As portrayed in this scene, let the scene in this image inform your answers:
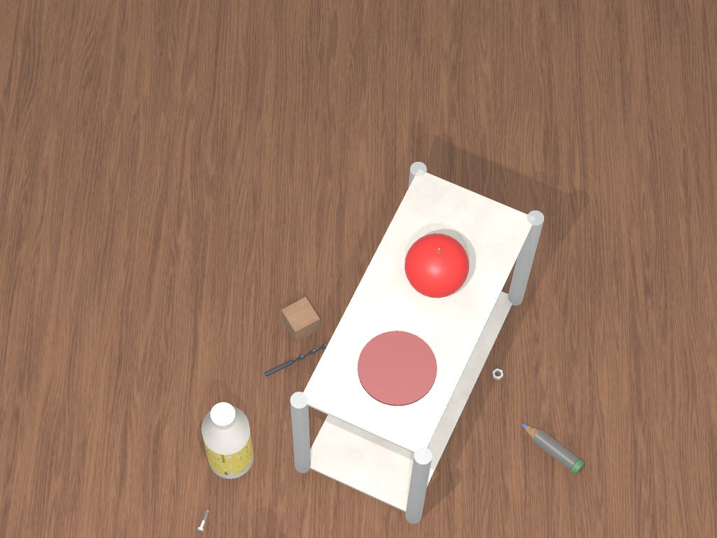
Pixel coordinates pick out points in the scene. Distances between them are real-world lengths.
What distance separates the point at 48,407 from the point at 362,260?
1.515ft

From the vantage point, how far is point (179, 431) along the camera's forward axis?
2060mm

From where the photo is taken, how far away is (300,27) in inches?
91.54

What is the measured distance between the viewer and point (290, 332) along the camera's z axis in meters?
2.110

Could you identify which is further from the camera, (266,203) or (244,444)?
(266,203)

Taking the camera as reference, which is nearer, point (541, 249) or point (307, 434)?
point (307, 434)

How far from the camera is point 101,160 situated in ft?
7.305

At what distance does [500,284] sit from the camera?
188.9 cm

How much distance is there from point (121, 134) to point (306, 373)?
1.469ft

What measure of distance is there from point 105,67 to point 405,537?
2.662 ft

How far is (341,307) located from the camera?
2137mm

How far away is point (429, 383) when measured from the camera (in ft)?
6.006

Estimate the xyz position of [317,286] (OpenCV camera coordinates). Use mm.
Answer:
(-55, 24, 2149)

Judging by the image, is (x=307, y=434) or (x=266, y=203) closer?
(x=307, y=434)

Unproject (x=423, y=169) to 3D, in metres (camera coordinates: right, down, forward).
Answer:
(0.081, -0.122, 1.953)

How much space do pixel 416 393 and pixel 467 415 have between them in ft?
0.870

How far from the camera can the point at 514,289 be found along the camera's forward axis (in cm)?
209.8
